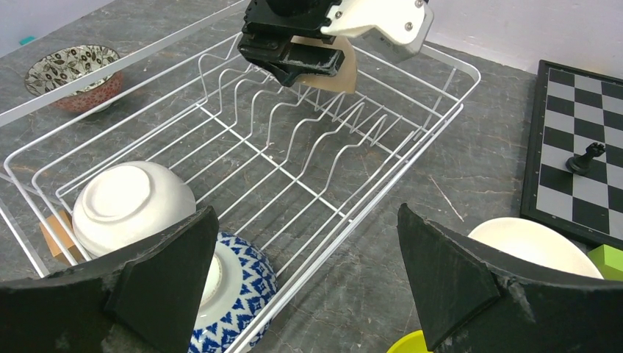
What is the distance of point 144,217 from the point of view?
27.2cm

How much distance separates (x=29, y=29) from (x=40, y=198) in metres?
0.457

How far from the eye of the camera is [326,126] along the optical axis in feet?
1.452

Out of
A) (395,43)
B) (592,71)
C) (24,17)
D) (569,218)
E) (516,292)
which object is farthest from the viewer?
(24,17)

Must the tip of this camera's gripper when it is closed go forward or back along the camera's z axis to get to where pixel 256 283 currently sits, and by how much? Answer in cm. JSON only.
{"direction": "forward", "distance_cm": 10.3}

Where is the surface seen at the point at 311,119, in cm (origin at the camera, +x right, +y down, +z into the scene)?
(0.2, -8.1, 44.1)

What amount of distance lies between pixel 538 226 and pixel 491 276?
267mm

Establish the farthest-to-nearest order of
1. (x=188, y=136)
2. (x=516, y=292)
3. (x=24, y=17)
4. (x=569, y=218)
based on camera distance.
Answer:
(x=24, y=17) > (x=188, y=136) > (x=569, y=218) > (x=516, y=292)

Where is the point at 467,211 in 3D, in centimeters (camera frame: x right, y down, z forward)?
(18.2, 3.9, 36.5)

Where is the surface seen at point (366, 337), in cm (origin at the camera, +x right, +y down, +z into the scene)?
(5.2, 14.5, 28.8)

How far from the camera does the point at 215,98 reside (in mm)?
475

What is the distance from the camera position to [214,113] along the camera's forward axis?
455 millimetres

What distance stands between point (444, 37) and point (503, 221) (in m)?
0.415

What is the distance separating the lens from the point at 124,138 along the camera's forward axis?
426 millimetres

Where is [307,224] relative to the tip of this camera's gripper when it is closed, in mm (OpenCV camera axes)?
(-1, 36, 204)

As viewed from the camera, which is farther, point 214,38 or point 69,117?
point 214,38

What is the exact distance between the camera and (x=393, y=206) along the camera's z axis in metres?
0.368

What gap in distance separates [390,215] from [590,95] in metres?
0.364

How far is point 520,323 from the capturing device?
0.206 feet

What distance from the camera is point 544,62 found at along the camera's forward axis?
1.636ft

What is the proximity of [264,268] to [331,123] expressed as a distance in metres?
0.242

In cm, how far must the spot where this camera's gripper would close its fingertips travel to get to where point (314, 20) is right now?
16.9

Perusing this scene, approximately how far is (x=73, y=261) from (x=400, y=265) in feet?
1.044

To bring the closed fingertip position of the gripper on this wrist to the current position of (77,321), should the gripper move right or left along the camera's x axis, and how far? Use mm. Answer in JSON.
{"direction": "left", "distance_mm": 43}

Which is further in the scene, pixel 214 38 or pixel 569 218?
pixel 214 38

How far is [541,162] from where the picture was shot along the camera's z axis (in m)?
0.382

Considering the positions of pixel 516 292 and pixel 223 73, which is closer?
pixel 516 292
